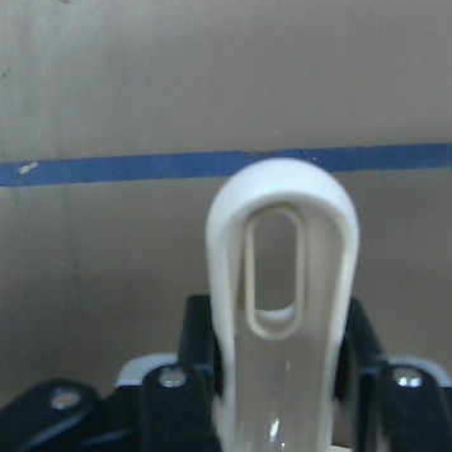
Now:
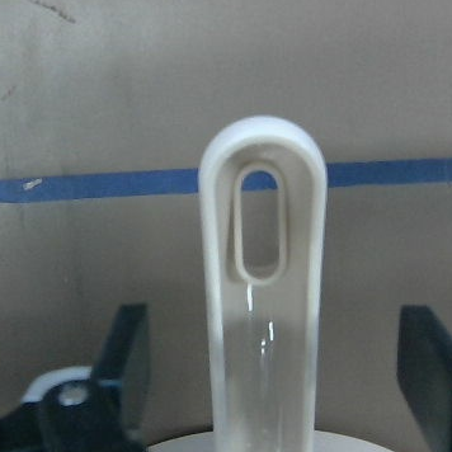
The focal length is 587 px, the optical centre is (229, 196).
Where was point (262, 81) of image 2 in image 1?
[260, 64]
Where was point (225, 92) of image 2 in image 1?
[222, 74]
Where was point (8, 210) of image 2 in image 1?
[3, 194]
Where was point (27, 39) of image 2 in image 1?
[21, 21]
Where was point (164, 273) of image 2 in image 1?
[161, 259]
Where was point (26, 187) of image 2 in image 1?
[21, 171]
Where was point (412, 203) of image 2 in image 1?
[413, 189]
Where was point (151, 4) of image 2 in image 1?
out of view
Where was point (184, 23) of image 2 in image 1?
[181, 4]
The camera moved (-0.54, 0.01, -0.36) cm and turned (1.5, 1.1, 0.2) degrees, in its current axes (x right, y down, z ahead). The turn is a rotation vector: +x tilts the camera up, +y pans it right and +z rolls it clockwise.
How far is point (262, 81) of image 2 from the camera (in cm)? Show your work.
Match in image 1: (260, 64)
Lens distortion: small
Corrected for the turn = (260, 64) rotated by (-1.5, -1.1, -0.2) degrees = (248, 80)
Shift in x = 248 - 262 = -14 px
Pixels from centre = 248 - 229 = 19 px
Depth = (focal length * move right - pixels from centre * move ahead) / shift = (587 * (-0.54) - 19 * (-0.36)) / (-14) = (-316.98 - (-6.84)) / (-14) = -310.14 / (-14) = 22.2 cm
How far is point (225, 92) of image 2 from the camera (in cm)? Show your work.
Match in image 1: (222, 74)
Lens distortion: small
Corrected for the turn = (222, 74) rotated by (-1.5, -1.1, -0.2) degrees = (210, 90)
Shift in x = 210 - 225 = -15 px
Pixels from centre = 210 - 229 = -19 px
Depth = (focal length * move right - pixels from centre * move ahead) / shift = (587 * (-0.54) - (-19) * (-0.36)) / (-15) = (-316.98 - 6.84) / (-15) = -323.82 / (-15) = 21.6 cm
